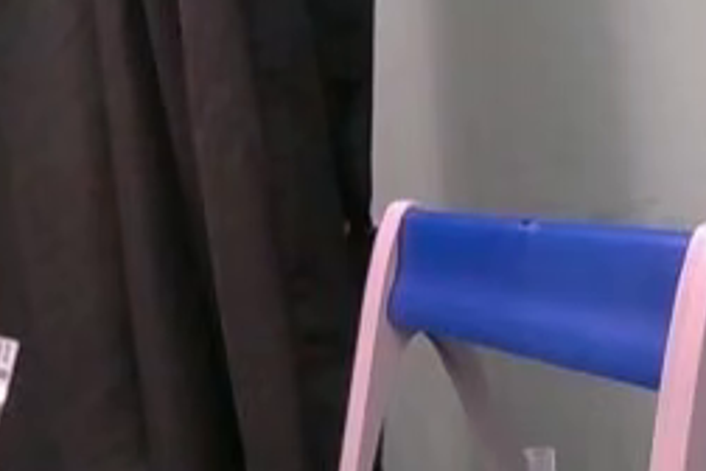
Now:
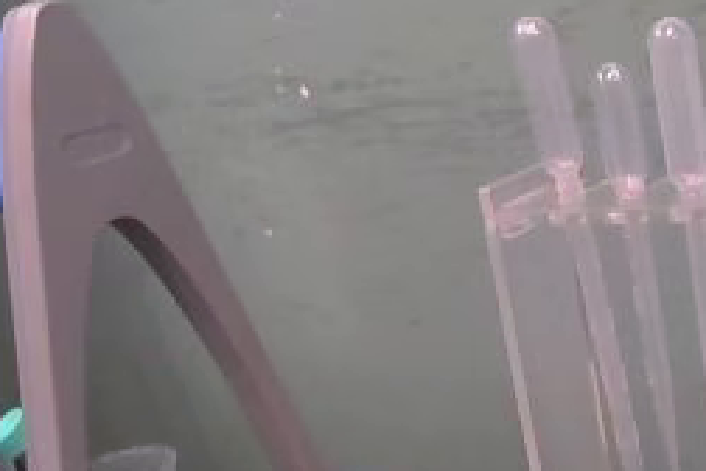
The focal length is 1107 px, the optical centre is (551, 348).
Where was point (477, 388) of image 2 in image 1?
out of view
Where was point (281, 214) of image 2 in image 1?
out of view
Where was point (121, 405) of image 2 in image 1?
out of view
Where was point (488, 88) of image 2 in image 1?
out of view
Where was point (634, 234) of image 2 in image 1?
out of view
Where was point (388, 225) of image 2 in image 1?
out of view
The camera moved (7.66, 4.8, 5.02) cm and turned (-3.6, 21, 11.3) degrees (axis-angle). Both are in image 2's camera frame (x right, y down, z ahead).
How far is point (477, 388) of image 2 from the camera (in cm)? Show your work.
Same point in image 1: out of view, so can't triangulate
Depth by eye ≈ 86.2 cm
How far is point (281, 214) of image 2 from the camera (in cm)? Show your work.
Same point in image 1: out of view, so can't triangulate
Depth by eye ≈ 90.9 cm
